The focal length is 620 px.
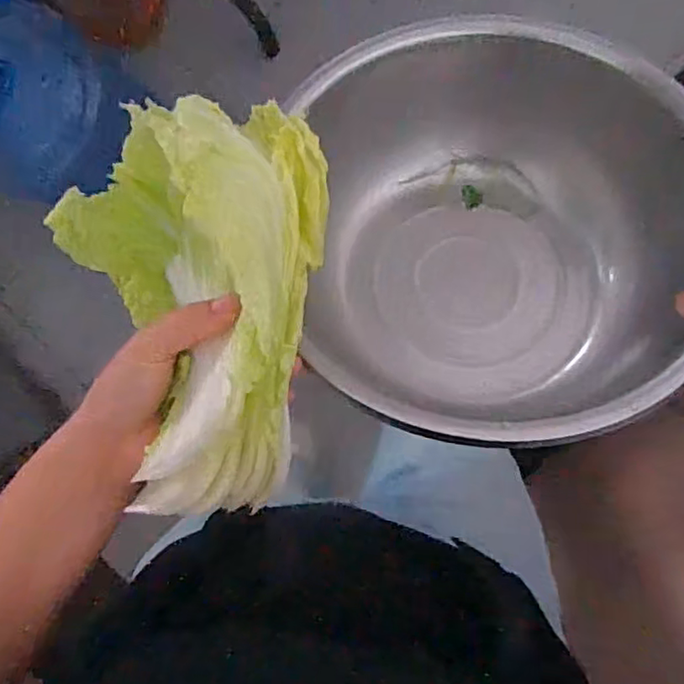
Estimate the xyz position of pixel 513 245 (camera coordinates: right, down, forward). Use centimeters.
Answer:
(13.0, -7.3, 47.1)

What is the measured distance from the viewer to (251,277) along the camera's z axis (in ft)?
0.880

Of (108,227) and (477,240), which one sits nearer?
(108,227)

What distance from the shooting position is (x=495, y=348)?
436 millimetres

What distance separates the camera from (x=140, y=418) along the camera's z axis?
31.1 centimetres

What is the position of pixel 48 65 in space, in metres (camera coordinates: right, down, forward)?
(-0.410, -0.385, 0.864)

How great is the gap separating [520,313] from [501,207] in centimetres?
9.2

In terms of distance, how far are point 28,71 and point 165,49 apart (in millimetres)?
356

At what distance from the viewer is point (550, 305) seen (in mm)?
442

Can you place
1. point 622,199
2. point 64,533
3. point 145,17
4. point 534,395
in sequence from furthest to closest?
point 145,17, point 622,199, point 534,395, point 64,533

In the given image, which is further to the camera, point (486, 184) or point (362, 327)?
point (486, 184)

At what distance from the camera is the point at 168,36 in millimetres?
1135

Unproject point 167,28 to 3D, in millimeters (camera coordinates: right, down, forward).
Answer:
(-317, -571, 1126)

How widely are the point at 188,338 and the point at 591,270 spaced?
29.3 centimetres

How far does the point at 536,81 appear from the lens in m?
0.469

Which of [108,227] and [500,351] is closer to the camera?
[108,227]

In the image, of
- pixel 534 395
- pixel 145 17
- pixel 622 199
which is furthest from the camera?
pixel 145 17

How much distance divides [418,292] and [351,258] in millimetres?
56

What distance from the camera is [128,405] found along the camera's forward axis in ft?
1.004

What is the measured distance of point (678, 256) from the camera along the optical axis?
0.415 metres

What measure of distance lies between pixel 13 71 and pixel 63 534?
2.495 feet

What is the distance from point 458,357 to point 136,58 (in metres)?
0.970

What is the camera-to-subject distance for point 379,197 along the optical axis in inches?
19.10
